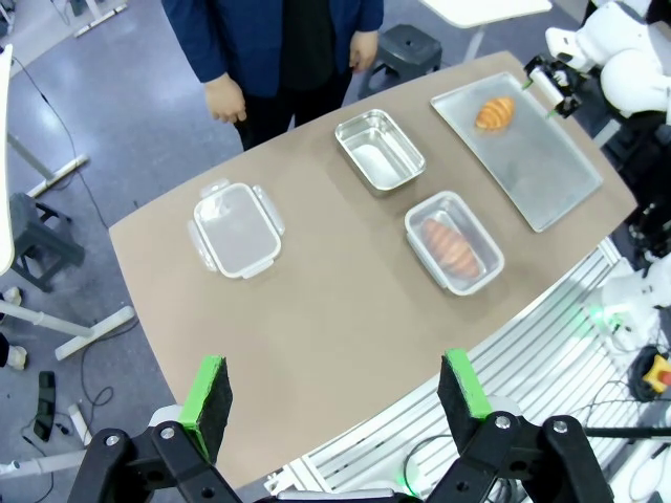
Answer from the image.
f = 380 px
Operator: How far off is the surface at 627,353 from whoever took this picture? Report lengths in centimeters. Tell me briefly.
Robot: Around 79.3 cm.
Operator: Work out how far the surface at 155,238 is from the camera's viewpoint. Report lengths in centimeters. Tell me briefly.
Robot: Looks like 72.9 cm.
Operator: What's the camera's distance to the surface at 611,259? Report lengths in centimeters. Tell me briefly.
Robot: Maybe 89.6 cm.
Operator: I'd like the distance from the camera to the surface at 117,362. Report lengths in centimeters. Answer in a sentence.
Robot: It's 149.5 cm away.
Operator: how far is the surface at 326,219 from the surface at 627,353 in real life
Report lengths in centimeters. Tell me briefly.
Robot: approx 87.8 cm
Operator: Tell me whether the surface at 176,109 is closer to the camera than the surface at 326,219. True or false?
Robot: false
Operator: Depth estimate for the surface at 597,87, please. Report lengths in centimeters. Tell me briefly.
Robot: 217.3 cm from the camera.
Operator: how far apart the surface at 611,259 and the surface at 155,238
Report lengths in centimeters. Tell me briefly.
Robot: Looks like 118.2 cm.
